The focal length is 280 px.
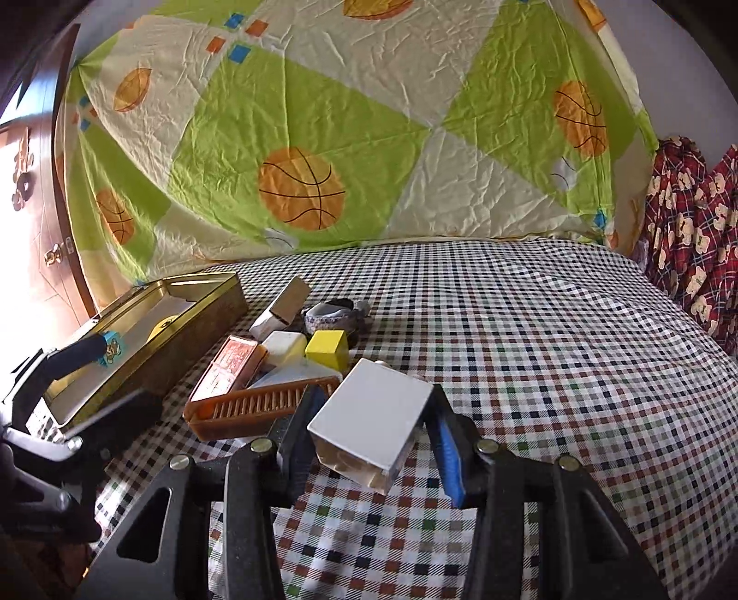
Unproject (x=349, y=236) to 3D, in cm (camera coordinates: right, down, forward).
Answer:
(-4.1, -14.6, 49.2)

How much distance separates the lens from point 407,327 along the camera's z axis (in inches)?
10.68

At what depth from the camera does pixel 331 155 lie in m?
0.410

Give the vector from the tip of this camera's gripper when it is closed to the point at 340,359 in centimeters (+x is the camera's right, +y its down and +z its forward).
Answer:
(-2.5, -0.6, 8.1)

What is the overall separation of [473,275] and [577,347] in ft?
0.594

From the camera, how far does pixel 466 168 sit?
0.408m

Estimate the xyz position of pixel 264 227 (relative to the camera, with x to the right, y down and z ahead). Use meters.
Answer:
(-0.205, -0.171, 0.490)

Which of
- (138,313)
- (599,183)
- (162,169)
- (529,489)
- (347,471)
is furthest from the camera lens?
(162,169)

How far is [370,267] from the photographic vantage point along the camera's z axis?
1.388ft

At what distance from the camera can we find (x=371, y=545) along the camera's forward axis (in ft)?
0.341

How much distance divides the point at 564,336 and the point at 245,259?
568mm

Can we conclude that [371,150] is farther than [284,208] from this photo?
No

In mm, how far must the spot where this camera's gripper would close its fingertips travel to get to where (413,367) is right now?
95

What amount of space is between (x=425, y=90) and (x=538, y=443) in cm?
49.1

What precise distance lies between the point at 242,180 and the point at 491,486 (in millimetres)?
543

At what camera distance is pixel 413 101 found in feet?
1.171

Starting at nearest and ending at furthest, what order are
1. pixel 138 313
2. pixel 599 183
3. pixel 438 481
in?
pixel 438 481
pixel 138 313
pixel 599 183

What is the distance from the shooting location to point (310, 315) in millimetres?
247

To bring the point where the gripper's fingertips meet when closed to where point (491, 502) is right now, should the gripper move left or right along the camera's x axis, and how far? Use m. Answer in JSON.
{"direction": "right", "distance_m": 0.028}

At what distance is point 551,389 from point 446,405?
5.15 inches

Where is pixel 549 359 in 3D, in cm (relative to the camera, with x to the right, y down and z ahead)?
(14.7, 3.5, 20.0)

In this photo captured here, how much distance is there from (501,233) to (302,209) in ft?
1.168

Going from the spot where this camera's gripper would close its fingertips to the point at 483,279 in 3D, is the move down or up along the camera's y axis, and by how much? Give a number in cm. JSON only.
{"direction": "up", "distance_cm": 8.6}

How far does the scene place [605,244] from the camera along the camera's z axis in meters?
0.420

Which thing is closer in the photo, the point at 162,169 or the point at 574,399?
the point at 574,399

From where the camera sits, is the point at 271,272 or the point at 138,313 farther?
the point at 271,272

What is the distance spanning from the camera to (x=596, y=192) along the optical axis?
0.378 metres
